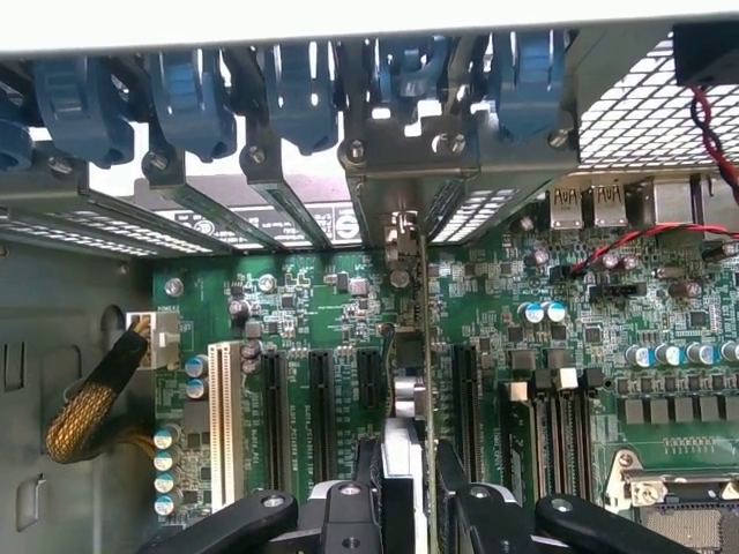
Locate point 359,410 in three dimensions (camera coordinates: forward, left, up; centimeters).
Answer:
(19.8, 0.4, -5.6)

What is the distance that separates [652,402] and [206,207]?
19.0 centimetres

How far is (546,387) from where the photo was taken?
17.8cm

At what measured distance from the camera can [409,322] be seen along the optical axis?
0.20 metres

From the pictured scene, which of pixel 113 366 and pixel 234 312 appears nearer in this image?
pixel 113 366

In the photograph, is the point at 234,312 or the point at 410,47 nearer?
the point at 410,47

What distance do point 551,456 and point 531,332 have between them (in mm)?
52

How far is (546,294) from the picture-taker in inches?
7.84

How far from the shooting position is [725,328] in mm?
196

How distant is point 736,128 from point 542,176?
0.263 ft

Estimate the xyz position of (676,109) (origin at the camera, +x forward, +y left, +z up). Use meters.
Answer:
(0.115, -0.079, 0.044)

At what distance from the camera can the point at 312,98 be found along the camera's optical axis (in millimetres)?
80

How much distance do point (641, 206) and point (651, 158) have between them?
3.0 centimetres

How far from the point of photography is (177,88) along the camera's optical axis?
78 mm

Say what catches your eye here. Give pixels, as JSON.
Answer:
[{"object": "gpu", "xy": [407, 347]}]

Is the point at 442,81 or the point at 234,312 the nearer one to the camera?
the point at 442,81

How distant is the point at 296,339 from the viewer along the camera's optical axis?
201 millimetres

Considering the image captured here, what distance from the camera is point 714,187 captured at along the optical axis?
17.0 centimetres
